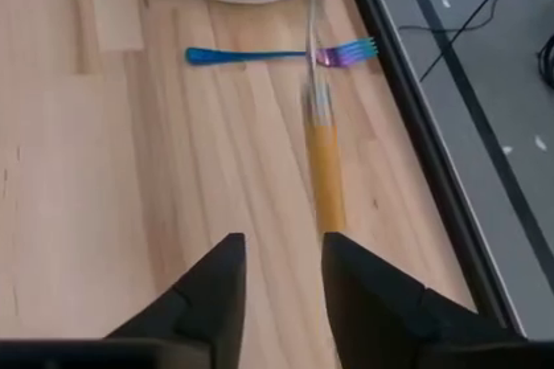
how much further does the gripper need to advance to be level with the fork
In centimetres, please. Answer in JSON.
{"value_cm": 38.3}
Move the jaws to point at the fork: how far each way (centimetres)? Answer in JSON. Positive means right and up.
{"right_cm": 8.5, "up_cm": 1.5}
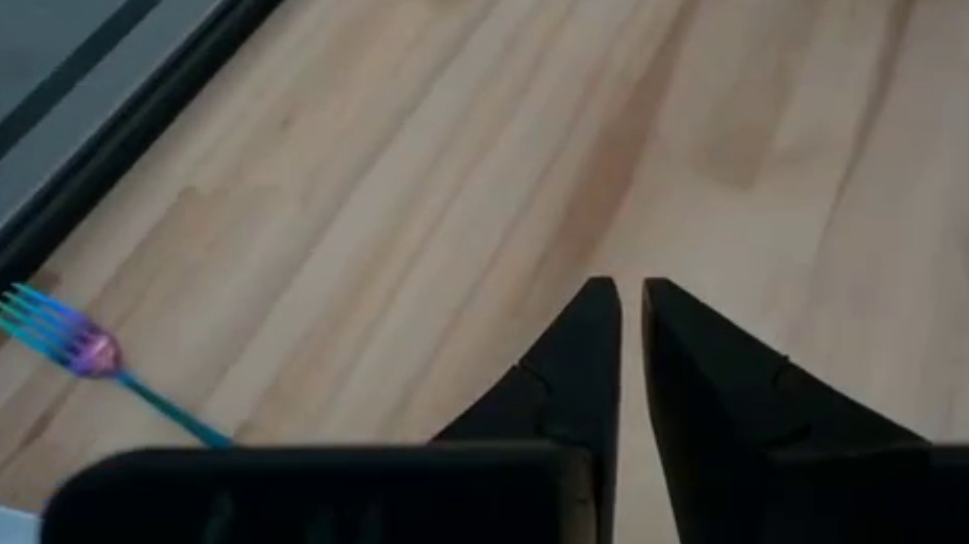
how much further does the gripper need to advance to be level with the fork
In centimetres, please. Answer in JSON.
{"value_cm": 21.2}
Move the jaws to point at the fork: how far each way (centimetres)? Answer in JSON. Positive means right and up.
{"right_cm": -28.5, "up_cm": -12.8}
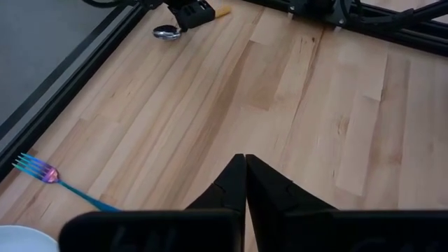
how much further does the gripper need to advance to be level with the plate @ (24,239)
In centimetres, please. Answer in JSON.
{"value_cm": 13.2}
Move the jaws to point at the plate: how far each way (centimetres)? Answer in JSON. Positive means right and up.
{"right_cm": -27.7, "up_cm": -18.3}
